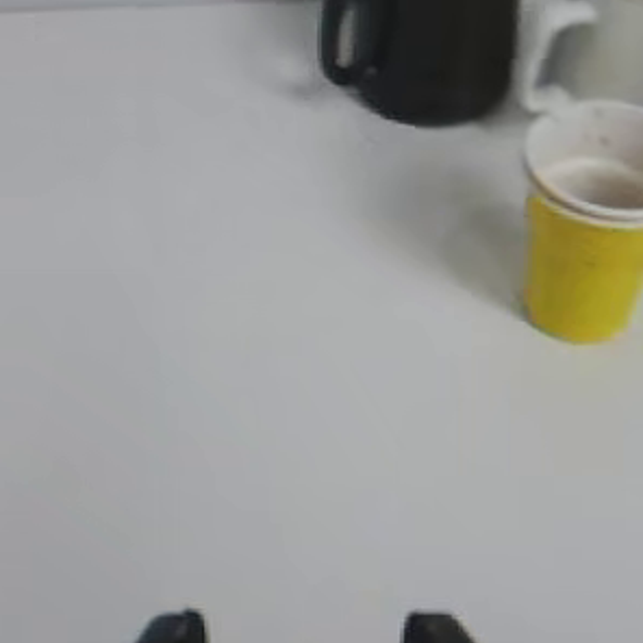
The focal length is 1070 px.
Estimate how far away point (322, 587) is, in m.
0.40
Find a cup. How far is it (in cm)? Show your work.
Position in the image: (615, 170)
Opposite edges: (616, 103), (616, 333)
Apparent size = 333 - 103 = 230 px
Real size ≈ 9.9 cm
Depth = focal length · real size / apparent size = 1070 · 9.9 / 230 = 46.1 cm
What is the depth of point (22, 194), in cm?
54.5
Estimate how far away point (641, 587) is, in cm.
39.8
